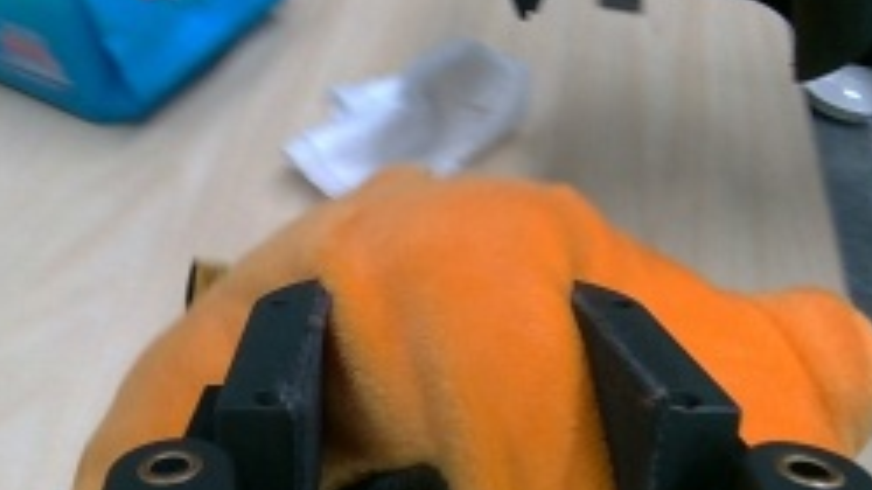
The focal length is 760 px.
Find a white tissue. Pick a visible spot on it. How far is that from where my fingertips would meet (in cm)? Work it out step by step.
Where the fingertips would meet: at (444, 334), depth ≈ 11.2 cm
White tissue: at (421, 117), depth ≈ 26.3 cm
Ahead = object depth - fingertip depth = 26.3 - 11.2 = 15.1 cm
Right of the fingertips ≈ 0.7 cm
Down from the fingertips ≈ -6.7 cm
Total distance = √(ahead² + right² + down²) = √(15.1² + 0.7² + (-6.7)²) = 16.5 cm
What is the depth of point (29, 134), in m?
0.277
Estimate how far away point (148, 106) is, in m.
0.290
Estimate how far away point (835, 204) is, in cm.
126.4
